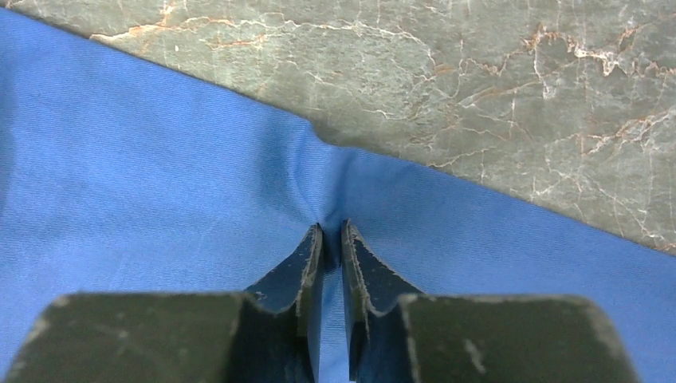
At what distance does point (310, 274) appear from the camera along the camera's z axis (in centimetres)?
8.9

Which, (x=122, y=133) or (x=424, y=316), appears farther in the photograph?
(x=122, y=133)

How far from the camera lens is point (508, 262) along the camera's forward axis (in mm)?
155

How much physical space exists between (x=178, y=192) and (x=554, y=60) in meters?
0.167

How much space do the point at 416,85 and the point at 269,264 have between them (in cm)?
10.1

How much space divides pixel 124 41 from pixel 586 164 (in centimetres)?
20.0

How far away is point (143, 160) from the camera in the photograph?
0.481 feet

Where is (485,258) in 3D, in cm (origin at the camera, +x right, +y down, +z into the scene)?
(6.7, 2.9, 15.5)

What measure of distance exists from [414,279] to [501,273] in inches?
1.56

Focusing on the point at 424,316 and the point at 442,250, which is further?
the point at 442,250

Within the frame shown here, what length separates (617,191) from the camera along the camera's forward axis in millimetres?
150

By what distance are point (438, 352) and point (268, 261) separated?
0.439ft

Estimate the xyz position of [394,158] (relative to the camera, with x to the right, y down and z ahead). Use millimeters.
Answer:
(25, -15, 147)

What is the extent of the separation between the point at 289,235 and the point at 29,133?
118 millimetres

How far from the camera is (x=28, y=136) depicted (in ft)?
0.473

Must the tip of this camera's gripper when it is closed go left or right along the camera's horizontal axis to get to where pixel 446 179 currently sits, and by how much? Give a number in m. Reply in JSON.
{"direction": "right", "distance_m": 0.049}

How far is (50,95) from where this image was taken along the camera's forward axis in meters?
0.141

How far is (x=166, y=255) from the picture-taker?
0.512 ft

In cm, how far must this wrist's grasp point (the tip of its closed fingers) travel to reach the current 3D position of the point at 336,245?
0.7

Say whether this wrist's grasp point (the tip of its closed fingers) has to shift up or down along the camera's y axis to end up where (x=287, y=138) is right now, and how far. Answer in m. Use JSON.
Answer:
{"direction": "up", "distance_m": 0.039}

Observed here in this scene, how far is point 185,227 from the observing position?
153mm

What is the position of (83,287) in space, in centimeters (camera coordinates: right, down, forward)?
(-11.7, 4.4, 15.8)

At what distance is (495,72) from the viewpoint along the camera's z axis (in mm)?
140

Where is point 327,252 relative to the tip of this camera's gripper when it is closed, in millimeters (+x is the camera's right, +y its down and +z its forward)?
(-2, 9, 2)
